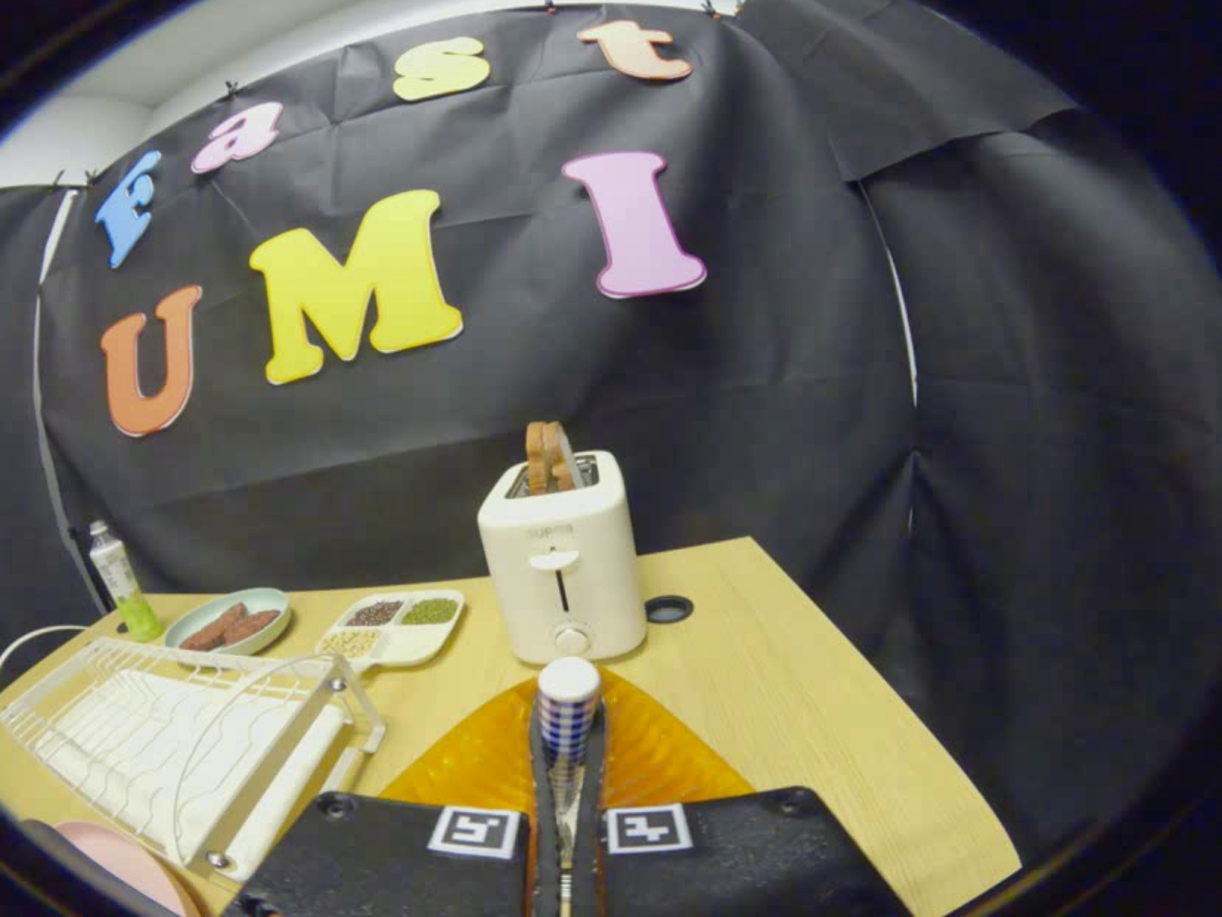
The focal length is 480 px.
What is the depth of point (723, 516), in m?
0.716
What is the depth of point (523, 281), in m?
0.625
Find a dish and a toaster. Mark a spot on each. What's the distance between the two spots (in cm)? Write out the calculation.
Dish: at (263, 600), depth ≈ 59.6 cm
Toaster: at (558, 536), depth ≈ 36.1 cm
Difference across the image ≈ 47.9 cm
Depth difference = 59.6 − 36.1 = 23.5 cm
Distance = √(difference across the image² + depth difference²) = √(47.9² + 23.5²) = 53.4 cm
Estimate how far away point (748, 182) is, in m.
0.574
